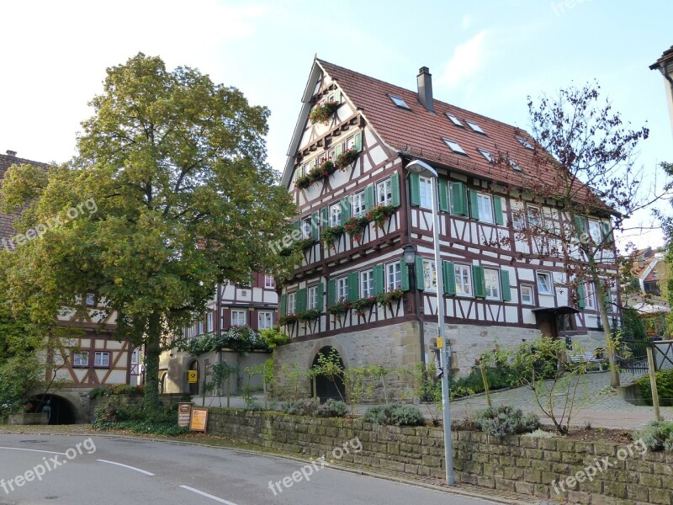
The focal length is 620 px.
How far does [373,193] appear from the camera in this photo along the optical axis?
73.4 feet

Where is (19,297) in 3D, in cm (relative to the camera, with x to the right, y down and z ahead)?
(-917, 130, 1784)

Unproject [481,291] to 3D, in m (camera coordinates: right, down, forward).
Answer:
(5.11, 1.38, 21.70)

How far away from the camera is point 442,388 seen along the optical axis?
10.7 meters

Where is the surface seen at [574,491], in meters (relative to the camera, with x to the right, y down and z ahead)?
(3.47, 3.48, 8.98)

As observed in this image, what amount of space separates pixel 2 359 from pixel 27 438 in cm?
844

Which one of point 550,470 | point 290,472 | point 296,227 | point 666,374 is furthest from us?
point 296,227

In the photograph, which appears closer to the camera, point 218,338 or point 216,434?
point 216,434

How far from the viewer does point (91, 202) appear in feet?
61.1

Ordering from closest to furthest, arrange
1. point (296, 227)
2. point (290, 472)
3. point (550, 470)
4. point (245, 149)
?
point (550, 470) → point (290, 472) → point (245, 149) → point (296, 227)

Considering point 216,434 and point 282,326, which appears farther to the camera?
point 282,326

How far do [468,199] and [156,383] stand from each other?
1276 cm

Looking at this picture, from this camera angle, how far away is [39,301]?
18.0 metres

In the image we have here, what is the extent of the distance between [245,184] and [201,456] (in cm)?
891

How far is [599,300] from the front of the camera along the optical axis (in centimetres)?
1809

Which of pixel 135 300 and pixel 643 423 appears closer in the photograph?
pixel 643 423

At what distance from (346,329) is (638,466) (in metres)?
14.8

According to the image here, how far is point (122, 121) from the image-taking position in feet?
64.8

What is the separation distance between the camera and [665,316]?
1184 inches

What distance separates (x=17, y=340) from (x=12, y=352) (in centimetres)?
82

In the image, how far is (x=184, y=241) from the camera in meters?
18.3

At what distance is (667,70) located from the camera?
464 inches

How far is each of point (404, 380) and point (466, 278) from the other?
175 inches
